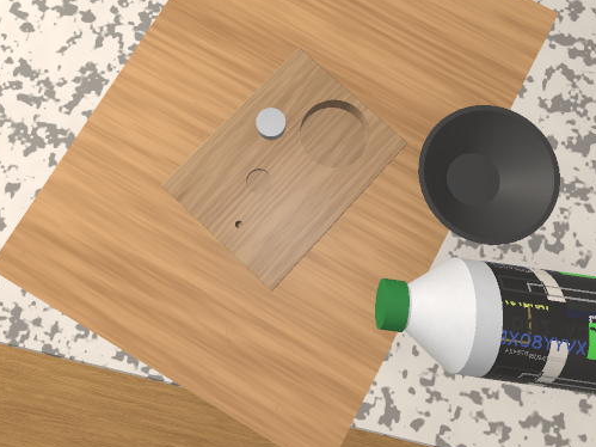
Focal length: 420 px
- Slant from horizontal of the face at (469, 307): 37 deg
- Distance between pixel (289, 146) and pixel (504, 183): 153 millimetres
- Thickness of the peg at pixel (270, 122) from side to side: 20 millimetres
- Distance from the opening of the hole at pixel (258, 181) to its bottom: 5 millimetres
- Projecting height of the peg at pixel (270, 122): 10 millimetres
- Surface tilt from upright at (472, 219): 47 deg
